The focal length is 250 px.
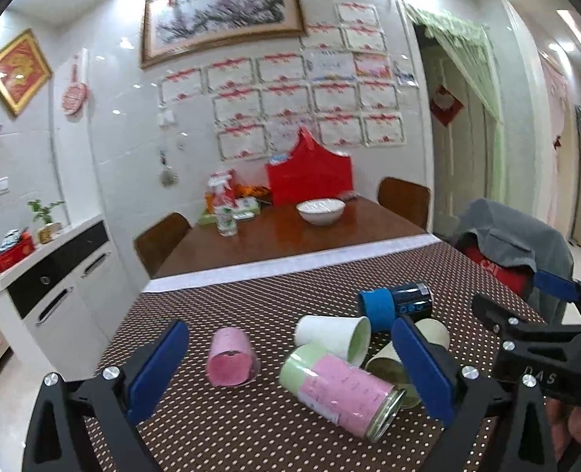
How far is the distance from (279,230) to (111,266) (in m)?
1.197

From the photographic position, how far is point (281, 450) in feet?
0.645

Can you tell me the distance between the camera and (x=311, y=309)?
43.6 cm

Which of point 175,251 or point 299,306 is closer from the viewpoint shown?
point 299,306

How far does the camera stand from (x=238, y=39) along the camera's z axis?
1045 mm

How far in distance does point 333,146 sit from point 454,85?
1595mm

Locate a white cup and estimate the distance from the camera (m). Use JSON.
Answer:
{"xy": [333, 335], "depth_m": 0.289}

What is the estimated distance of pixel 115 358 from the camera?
332 mm

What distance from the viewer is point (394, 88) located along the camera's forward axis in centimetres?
124.5

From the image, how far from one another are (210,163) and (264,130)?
0.348 m

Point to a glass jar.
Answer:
(339, 386)

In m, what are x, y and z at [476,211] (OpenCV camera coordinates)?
(0.662, -0.097, 0.696)

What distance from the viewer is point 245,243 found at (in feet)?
2.588

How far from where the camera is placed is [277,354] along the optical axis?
1.129 ft

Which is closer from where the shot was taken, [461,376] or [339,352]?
[461,376]

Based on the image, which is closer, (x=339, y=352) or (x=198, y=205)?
(x=339, y=352)

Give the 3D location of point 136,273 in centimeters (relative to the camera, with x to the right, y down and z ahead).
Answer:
(-105.0, 24.4, 144.3)

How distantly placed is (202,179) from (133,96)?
28.38 inches

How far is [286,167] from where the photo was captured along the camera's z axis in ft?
3.800

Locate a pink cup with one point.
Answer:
(229, 356)
